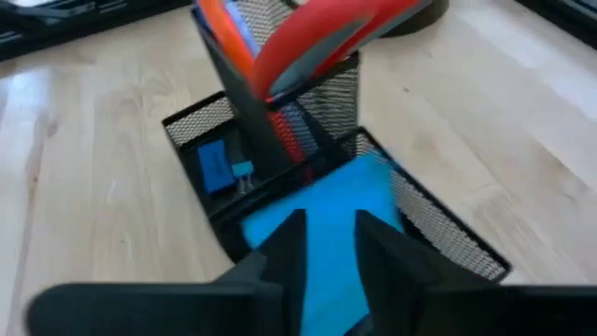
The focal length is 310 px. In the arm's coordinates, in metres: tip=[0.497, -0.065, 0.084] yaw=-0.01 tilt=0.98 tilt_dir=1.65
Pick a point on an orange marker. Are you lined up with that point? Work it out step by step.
Orange marker: pixel (222, 21)
Where the gripper would land if lowered straight down: (335, 267)
Error right in the image: about -0.047 m
Error up in the image: about 0.102 m
Image right, in the arm's axes = (cos(yaw), sin(yaw)) = (cos(-0.01), sin(-0.01)) = (1.000, -0.010)
Image up, in the arm's axes = (-sin(yaw), cos(yaw)) = (0.010, 1.000)
Move = error right * image right + error up * image up = -0.047 * (1.000, -0.010) + 0.102 * (0.010, 1.000) = (-0.046, 0.102) m
New position = tip + move = (0.497, -0.065) + (-0.046, 0.102) = (0.451, 0.037) m
Length of the move = sqrt((-0.046)^2 + 0.102^2) = 0.112 m
Lined up (within 0.02 m)? 0.112 >= 0.02, so no
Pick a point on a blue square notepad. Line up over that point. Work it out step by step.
Blue square notepad: pixel (321, 224)
Where the gripper would land if lowered straight down: (335, 267)
Error right in the image: about -0.006 m
Error up in the image: about 0.022 m
Image right, in the arm's axes = (cos(yaw), sin(yaw)) = (cos(-0.01), sin(-0.01)) = (1.000, -0.010)
Image up, in the arm's axes = (-sin(yaw), cos(yaw)) = (0.010, 1.000)
Move = error right * image right + error up * image up = -0.006 * (1.000, -0.010) + 0.022 * (0.010, 1.000) = (-0.006, 0.022) m
New position = tip + move = (0.497, -0.065) + (-0.006, 0.022) = (0.491, -0.043) m
Length of the move = sqrt((-0.006)^2 + 0.022^2) = 0.023 m
Already lined up (within 0.02 m)? 0.023 >= 0.02, so no
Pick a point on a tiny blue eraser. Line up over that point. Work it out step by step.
Tiny blue eraser: pixel (214, 165)
Where the gripper would land if lowered straight down: (335, 267)
Error right in the image: about -0.087 m
Error up in the image: about 0.089 m
Image right, in the arm's axes = (cos(yaw), sin(yaw)) = (cos(-0.01), sin(-0.01)) = (1.000, -0.010)
Image up, in the arm's axes = (-sin(yaw), cos(yaw)) = (0.010, 1.000)
Move = error right * image right + error up * image up = -0.087 * (1.000, -0.010) + 0.089 * (0.010, 1.000) = (-0.086, 0.090) m
New position = tip + move = (0.497, -0.065) + (-0.086, 0.090) = (0.411, 0.025) m
Length of the move = sqrt((-0.086)^2 + 0.090^2) = 0.124 m
Already lined up (within 0.02 m)? 0.124 >= 0.02, so no
